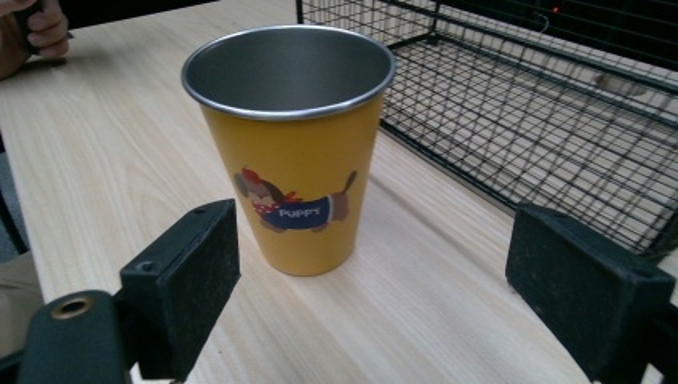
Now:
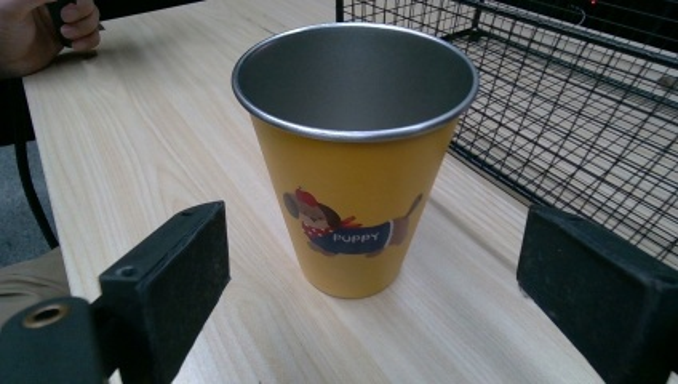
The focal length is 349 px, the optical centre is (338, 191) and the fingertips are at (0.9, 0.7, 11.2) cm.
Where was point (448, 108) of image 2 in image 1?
[371, 87]
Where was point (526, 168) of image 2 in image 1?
[470, 156]
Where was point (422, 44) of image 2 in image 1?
[353, 40]
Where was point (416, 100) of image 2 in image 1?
[346, 84]
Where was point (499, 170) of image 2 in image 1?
[445, 158]
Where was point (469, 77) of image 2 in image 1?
[387, 64]
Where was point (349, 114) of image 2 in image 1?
[286, 98]
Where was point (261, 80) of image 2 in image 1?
[208, 74]
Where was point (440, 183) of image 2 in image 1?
[393, 172]
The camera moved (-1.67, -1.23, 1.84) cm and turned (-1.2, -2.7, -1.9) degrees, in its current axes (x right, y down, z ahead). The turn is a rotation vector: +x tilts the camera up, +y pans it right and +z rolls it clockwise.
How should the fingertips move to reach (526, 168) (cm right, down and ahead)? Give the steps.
Match in image 1: (470, 156)
Lens distortion: small
Corrected for the turn = (470, 156) rotated by (1.2, 2.7, 1.9) degrees = (491, 153)
Disparity in x = 491 - 526 = -35 px
Pixels from centre = 491 - 338 = 153 px
Depth = (focal length * move right - pixels from centre * move ahead) / disparity = (349 * (-1.67) - 153 * 1.84) / (-35) = (-582.83 - 281.52) / (-35) = -864.35 / (-35) = 24.7 cm
Right of the camera = (x - centre x) * depth / focal length = (526 - 338) * 24.7 / 349 = 13.3 cm
Down from the camera = (y - centre y) * depth / focal length = (168 - 191) * 24.7 / 349 = -1.6 cm
Offset = (right, down, depth) - fingertips = (13.3, -1.6, 24.7) - (0.9, 0.7, 11.2) = (12.4, -2.3, 13.5) cm
Would the fingertips close on that exact spot? no
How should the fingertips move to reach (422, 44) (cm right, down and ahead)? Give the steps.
Match in image 1: (353, 40)
Lens distortion: small
Corrected for the turn = (353, 40) rotated by (1.2, 2.7, 1.9) degrees = (375, 32)
Disparity in x = 375 - 422 = -47 px
Pixels from centre = 375 - 338 = 37 px
Depth = (focal length * move right - pixels from centre * move ahead) / disparity = (349 * (-1.67) - 37 * 1.84) / (-47) = (-582.83 - 68.08) / (-47) = -650.91 / (-47) = 13.8 cm
Right of the camera = (x - centre x) * depth / focal length = (422 - 338) * 13.8 / 349 = 3.3 cm
Down from the camera = (y - centre y) * depth / focal length = (44 - 191) * 13.8 / 349 = -5.8 cm
Offset = (right, down, depth) - fingertips = (3.3, -5.8, 13.8) - (0.9, 0.7, 11.2) = (2.4, -6.5, 2.6) cm
Would the fingertips close on that exact spot? no
